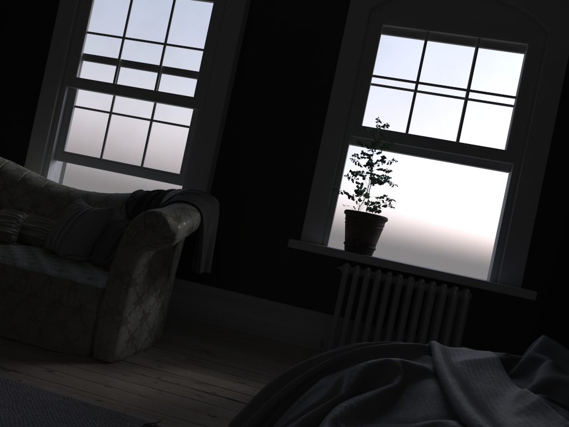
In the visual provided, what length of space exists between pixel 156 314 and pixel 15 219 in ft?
4.61

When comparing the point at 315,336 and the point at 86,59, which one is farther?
the point at 86,59

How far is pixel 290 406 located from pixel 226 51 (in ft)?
11.8

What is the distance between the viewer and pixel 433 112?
4208 mm

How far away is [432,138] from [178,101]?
2.30 m

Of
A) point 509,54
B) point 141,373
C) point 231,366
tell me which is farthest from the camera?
point 509,54

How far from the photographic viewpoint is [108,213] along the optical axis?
365 centimetres

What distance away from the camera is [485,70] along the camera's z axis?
13.6ft

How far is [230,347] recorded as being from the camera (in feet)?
12.5

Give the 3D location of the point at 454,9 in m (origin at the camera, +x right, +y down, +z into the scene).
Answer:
(1.45, -1.83, 4.21)

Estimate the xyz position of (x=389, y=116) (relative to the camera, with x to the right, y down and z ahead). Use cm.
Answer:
(91, -93, 427)

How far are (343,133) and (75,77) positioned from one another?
8.65 feet

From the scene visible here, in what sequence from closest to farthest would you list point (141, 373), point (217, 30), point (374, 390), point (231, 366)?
1. point (374, 390)
2. point (141, 373)
3. point (231, 366)
4. point (217, 30)

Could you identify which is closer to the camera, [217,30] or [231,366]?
[231,366]

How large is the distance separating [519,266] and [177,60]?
3.50m

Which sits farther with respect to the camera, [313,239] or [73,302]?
[313,239]

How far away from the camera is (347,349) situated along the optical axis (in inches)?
70.1

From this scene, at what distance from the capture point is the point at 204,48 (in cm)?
455

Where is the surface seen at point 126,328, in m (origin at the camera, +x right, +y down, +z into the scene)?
(-0.95, 0.63, 2.97)

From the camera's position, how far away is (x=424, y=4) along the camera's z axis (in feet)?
14.0

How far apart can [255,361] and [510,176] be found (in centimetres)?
255

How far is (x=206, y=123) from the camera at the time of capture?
448cm

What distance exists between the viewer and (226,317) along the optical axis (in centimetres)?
447
